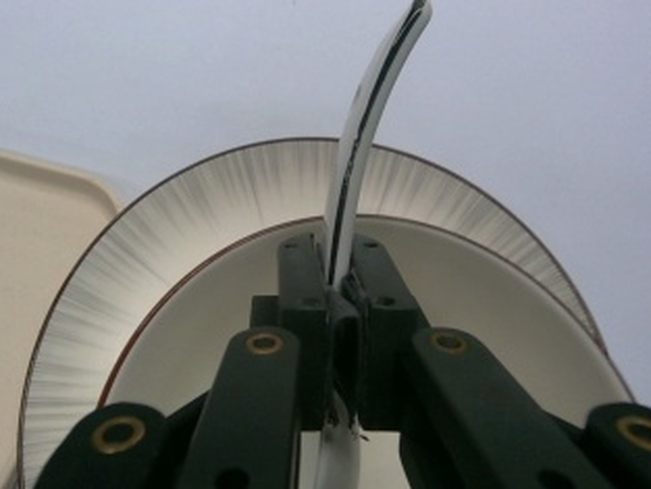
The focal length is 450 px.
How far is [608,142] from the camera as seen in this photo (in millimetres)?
225

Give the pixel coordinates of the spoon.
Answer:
(369,132)

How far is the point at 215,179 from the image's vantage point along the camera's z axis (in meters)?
0.175

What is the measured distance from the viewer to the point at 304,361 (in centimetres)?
7.9

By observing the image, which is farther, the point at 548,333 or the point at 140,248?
the point at 140,248

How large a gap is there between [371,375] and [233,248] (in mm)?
50

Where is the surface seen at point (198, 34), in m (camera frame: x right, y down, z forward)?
(-0.072, -0.119, 0.249)

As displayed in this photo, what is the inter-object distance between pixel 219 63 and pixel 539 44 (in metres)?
0.173

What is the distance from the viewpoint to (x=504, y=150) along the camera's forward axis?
22.1 centimetres

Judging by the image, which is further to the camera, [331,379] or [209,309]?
[209,309]

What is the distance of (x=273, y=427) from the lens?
54mm

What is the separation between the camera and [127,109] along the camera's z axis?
0.735 ft

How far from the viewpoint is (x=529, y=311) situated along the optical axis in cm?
11.0

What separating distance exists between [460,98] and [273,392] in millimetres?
211

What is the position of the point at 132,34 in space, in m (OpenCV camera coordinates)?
(-0.110, -0.120, 0.248)

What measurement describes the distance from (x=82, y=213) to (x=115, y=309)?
0.195 ft

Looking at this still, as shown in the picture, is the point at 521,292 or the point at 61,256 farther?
the point at 61,256

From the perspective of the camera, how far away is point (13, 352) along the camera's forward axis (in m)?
0.166
